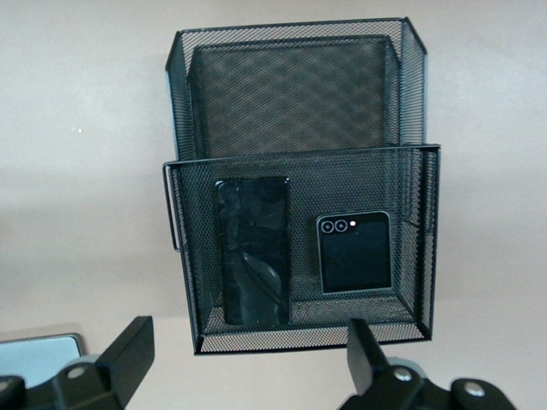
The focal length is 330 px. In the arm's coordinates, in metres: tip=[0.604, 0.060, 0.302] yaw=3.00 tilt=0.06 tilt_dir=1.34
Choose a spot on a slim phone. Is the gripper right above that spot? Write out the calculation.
Slim phone: pixel (252, 260)
Going straight down, the gripper lands at: (264, 235)
Error right in the picture ≈ -0.012 m
Error up in the picture ≈ -0.027 m
Picture right, in the arm's axes = (cos(yaw), sin(yaw)) = (cos(3.00), sin(3.00)) = (-0.990, 0.141)
Picture up, in the arm's axes = (-sin(yaw), cos(yaw)) = (-0.141, -0.990)
Move = error right * picture right + error up * picture up = -0.012 * (-0.990, 0.141) + (-0.027) * (-0.141, -0.990) = (0.016, 0.025) m
New position = tip + move = (0.604, 0.060) + (0.016, 0.025) = (0.620, 0.085) m
Length of the move = sqrt(0.016^2 + 0.025^2) = 0.030 m
Lined up (within 0.02 m)? 0.030 >= 0.02, so no
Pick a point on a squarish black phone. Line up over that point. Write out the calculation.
Squarish black phone: pixel (355, 251)
Going straight down, the gripper lands at: (264, 235)
Error right in the picture ≈ 0.091 m
Error up in the picture ≈ -0.016 m
Picture right, in the arm's axes = (cos(yaw), sin(yaw)) = (cos(3.00), sin(3.00)) = (-0.990, 0.141)
Picture up, in the arm's axes = (-sin(yaw), cos(yaw)) = (-0.141, -0.990)
Move = error right * picture right + error up * picture up = 0.091 * (-0.990, 0.141) + (-0.016) * (-0.141, -0.990) = (-0.088, 0.029) m
New position = tip + move = (0.604, 0.060) + (-0.088, 0.029) = (0.516, 0.089) m
Length of the move = sqrt((-0.088)^2 + 0.029^2) = 0.093 m
Lined up before the move (within 0.02 m)? 0.093 >= 0.02, so no
